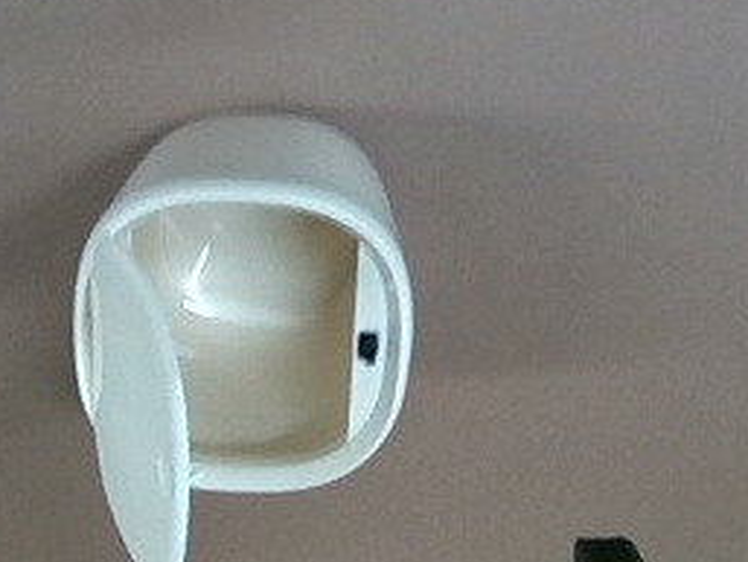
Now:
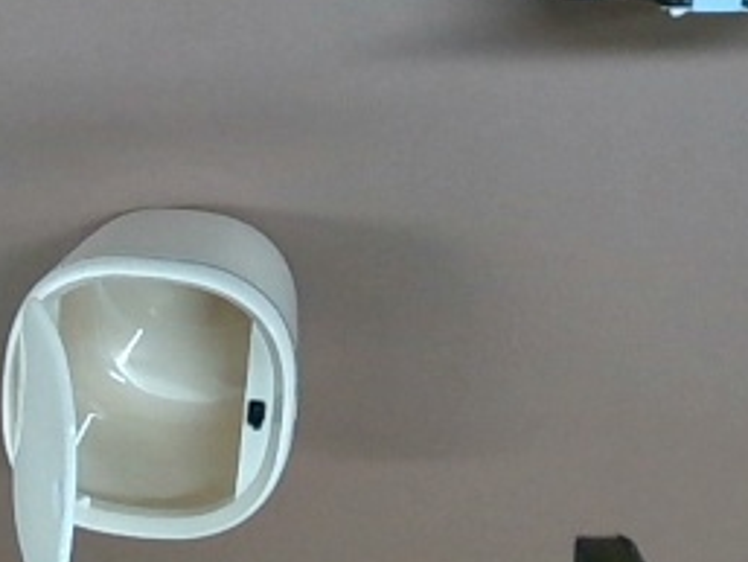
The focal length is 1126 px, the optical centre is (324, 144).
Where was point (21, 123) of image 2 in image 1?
[58, 26]
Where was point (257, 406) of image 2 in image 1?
[368, 338]
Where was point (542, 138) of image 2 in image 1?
[658, 5]
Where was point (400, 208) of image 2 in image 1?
[497, 95]
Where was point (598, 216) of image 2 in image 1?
[722, 91]
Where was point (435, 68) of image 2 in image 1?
out of view
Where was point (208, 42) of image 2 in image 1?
out of view
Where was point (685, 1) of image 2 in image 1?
out of view
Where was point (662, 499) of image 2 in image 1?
out of view
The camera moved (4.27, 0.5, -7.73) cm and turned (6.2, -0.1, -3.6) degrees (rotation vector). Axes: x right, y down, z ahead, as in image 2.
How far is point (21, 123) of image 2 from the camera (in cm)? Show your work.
Match in image 1: (58, 26)
Lens distortion: small
With the camera's turn undone = (58, 26) rotated by (-6.2, 0.1, 3.6) degrees = (66, 132)
Disparity in x = 66 - 21 = 45 px
Pixels from centre = 66 - 324 = -258 px
Depth = (focal length × move right - pixels from centre × move ahead) / disparity = (1126 × 4.27 - (-258) × (-7.73)) / 45 = (4808.02 - 1994.34) / 45 = 2813.68 / 45 = 62.5 cm
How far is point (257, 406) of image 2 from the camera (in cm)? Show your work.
Match in image 1: (368, 338)
Lens distortion: small
With the camera's turn undone = (368, 338) rotated by (-6.2, 0.1, 3.6) degrees = (355, 469)
Disparity in x = 355 - 257 = 98 px
Pixels from centre = 355 - 324 = 31 px
Depth = (focal length × move right - pixels from centre × move ahead) / disparity = (1126 × 4.27 - 31 × (-7.73)) / 98 = (4808.02 - (-239.63)) / 98 = 5047.65 / 98 = 51.5 cm
